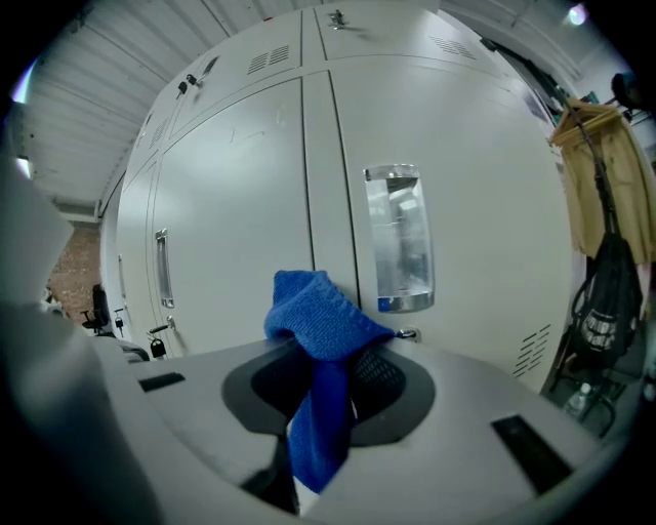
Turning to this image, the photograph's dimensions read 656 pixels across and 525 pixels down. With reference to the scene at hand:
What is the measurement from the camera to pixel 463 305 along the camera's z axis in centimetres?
9.9

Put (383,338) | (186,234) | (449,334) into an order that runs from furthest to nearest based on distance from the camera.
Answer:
(186,234), (449,334), (383,338)

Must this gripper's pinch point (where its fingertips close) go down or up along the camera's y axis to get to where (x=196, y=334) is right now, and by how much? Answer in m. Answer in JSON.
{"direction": "down", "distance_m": 0.043}

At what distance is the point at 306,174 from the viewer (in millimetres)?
117

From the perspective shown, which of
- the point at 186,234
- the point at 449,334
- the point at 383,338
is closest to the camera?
the point at 383,338

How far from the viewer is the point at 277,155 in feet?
0.396

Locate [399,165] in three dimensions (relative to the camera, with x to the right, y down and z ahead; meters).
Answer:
(0.055, -0.072, 0.104)

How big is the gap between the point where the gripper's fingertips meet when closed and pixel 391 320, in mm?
55

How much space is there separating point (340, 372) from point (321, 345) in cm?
2.4

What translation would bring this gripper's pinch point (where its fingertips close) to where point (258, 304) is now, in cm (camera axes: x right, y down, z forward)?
(-5.5, -1.2, 2.1)

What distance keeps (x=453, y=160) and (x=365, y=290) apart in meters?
0.132

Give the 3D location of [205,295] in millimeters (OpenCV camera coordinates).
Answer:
(-133, 41, 139)

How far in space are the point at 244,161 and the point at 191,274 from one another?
13.7 cm

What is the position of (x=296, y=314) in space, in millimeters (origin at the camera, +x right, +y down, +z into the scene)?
(-18, 31, 82)

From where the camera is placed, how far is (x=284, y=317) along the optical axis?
0.287ft

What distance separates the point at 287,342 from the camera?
7.9cm

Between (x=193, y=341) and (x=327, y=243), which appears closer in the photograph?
(x=327, y=243)

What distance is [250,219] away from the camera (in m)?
0.126

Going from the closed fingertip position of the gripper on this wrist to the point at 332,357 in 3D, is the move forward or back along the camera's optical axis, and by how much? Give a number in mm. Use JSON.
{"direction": "back", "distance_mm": 34}

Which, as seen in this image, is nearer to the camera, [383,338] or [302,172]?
[383,338]

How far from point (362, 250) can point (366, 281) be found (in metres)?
0.023

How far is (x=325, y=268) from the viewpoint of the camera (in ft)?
0.382

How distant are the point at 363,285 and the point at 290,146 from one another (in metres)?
0.134

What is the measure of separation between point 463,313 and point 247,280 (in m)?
0.188

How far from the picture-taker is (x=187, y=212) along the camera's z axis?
142mm

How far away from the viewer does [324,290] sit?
80mm
